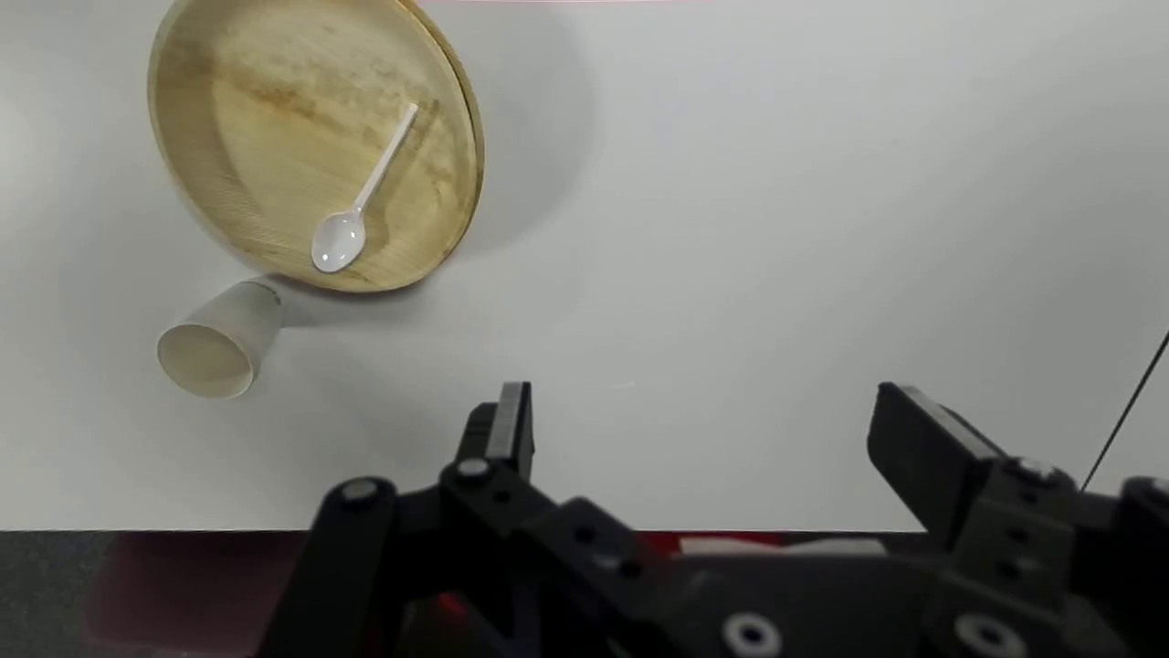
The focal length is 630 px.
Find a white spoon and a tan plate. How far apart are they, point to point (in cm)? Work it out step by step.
White spoon: pixel (363, 199), depth ≈ 50.7 cm
Tan plate: pixel (274, 136), depth ≈ 49.8 cm
Gap in the image plane ≈ 8.4 cm
Depth gap = 50.7 - 49.8 = 0.9 cm
Total distance = √(gap in the image plane² + depth gap²) = √(8.4² + 0.9²) = 8.4 cm
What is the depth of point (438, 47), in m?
0.428
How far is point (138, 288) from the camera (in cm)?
59.9
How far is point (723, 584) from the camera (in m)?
0.079
